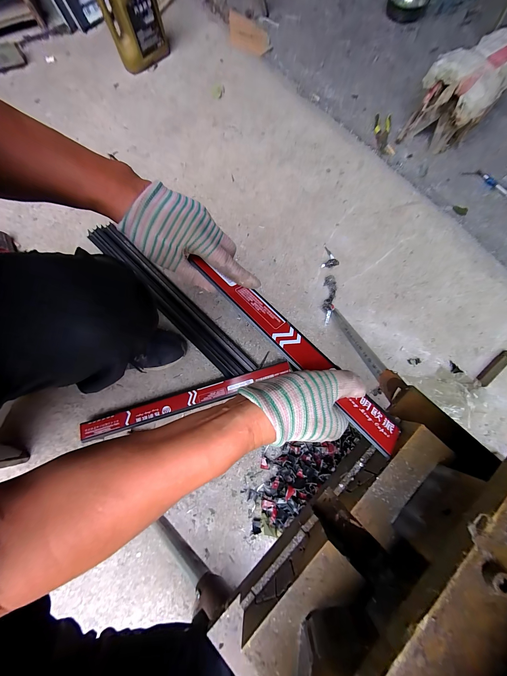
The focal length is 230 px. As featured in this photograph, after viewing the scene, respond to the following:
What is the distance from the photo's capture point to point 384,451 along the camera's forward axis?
22.5 centimetres

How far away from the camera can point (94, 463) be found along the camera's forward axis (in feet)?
0.651

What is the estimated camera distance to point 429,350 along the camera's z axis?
2.053ft

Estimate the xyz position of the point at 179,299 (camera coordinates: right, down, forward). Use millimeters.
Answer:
(-216, -114, 665)

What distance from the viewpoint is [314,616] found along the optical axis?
0.186 meters

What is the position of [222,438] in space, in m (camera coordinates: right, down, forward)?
(-0.027, 0.087, 0.197)

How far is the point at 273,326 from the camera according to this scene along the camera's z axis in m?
0.266

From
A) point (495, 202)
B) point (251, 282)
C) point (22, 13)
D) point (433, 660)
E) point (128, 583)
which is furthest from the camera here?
point (22, 13)

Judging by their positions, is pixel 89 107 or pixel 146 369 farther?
pixel 89 107

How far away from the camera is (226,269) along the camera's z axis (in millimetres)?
267

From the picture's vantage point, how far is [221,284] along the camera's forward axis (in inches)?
10.92

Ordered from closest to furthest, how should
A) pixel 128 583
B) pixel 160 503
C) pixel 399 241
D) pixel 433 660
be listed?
pixel 433 660 → pixel 160 503 → pixel 128 583 → pixel 399 241

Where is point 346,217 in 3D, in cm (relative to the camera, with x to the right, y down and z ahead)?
(29.5, -38.2, 71.9)

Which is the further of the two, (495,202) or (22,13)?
(22,13)

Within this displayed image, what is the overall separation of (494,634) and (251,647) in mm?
172

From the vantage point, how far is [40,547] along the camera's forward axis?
0.536 ft

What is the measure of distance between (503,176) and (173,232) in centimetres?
125.8

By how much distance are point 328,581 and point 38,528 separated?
23.7 cm

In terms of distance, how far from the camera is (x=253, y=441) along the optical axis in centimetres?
20.2

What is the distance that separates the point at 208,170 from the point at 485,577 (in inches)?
39.52

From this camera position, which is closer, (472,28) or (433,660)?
(433,660)

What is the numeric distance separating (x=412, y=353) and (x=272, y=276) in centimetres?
44.5

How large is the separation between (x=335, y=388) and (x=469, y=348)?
2.124 ft
